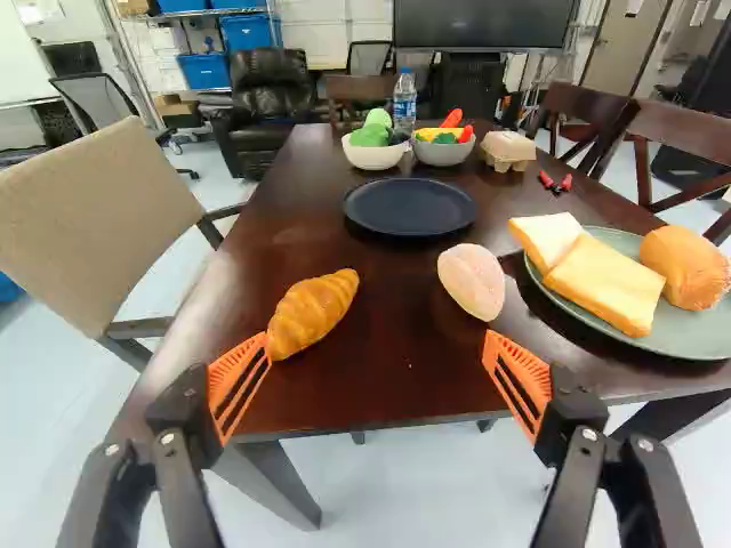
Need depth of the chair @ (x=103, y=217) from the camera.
49.9 centimeters from the camera.
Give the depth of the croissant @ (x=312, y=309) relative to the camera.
28.3 centimeters or so.
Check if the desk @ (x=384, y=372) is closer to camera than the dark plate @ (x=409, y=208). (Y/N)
Y
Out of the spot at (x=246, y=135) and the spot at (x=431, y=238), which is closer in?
Going with the spot at (x=431, y=238).
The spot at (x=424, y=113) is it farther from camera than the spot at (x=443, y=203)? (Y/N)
Y
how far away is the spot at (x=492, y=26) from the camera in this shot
That's 262.1 centimeters.
